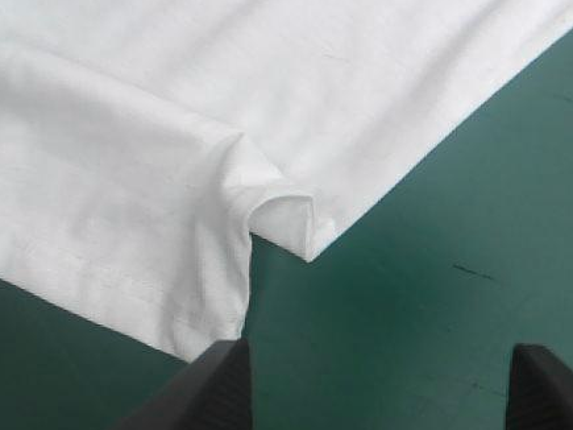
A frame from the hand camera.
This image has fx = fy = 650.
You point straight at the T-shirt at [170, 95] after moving 8.3 cm to the left and 2.6 cm up.
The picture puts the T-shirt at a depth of 26.1 cm.
